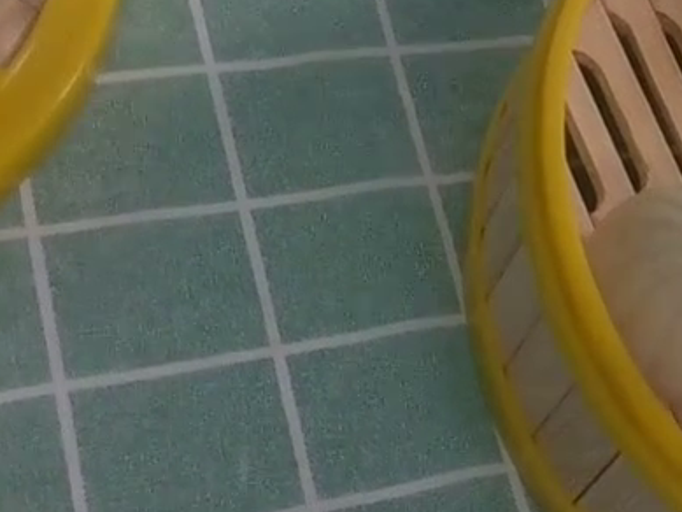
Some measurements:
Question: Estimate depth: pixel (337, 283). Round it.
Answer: 38 cm

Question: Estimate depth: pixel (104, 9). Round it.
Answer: 38 cm

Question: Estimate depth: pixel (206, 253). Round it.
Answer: 38 cm

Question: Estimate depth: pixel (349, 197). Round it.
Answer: 40 cm

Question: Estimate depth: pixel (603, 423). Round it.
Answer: 32 cm

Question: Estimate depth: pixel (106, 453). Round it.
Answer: 36 cm

